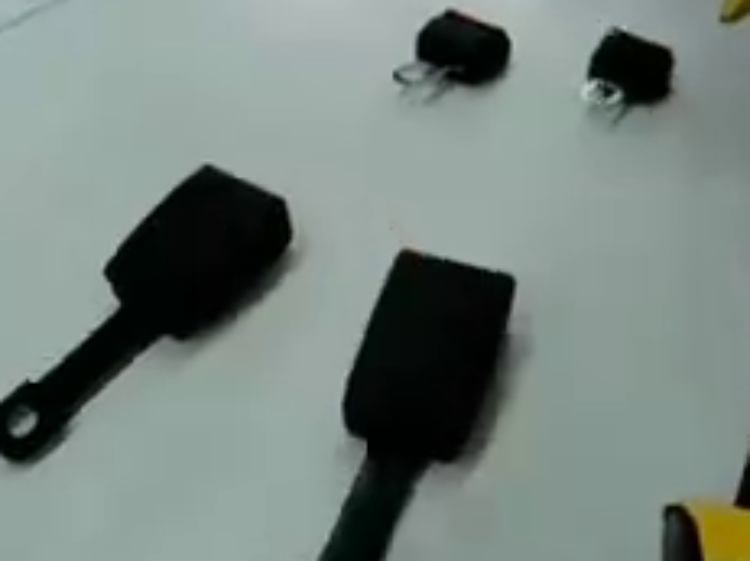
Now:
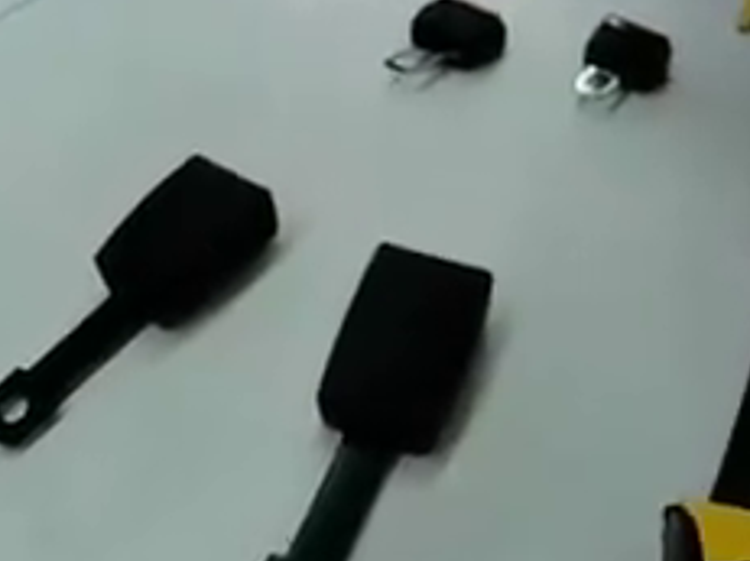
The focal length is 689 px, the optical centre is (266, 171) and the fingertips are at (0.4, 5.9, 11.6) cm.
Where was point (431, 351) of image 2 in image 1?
[456, 357]
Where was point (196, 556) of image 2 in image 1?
out of view
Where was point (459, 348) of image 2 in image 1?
[484, 353]
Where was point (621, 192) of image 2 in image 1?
[631, 200]
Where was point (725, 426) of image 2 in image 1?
[747, 428]
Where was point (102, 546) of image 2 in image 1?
out of view
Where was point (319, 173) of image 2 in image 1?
[329, 184]
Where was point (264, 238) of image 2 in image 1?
[279, 247]
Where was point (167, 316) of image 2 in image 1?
[180, 328]
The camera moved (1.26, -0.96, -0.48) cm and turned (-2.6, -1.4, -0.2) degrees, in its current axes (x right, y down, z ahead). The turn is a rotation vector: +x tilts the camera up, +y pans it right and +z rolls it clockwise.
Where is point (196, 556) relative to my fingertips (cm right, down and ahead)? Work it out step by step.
Same point in image 1: out of view, so can't triangulate
Estimated depth ≈ 20.7 cm
Right of the camera ≈ -2.4 cm
Down from the camera ≈ 13.0 cm
From the fingertips = (right, down, depth) - fingertips = (-2.4, 13.0, 20.7) - (0.4, 5.9, 11.6) = (-2.8, 7.1, 9.1) cm
Between the fingers? no
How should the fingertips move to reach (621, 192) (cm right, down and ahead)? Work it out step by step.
Same point in image 1: (631, 200)
Lens distortion: too large to triangulate
Estimated depth ≈ 31.1 cm
Right of the camera ≈ 17.7 cm
Down from the camera ≈ 1.0 cm
From the fingertips = (right, down, depth) - fingertips = (17.7, 1.0, 31.1) - (0.4, 5.9, 11.6) = (17.3, -4.9, 19.5) cm
Between the fingers? no
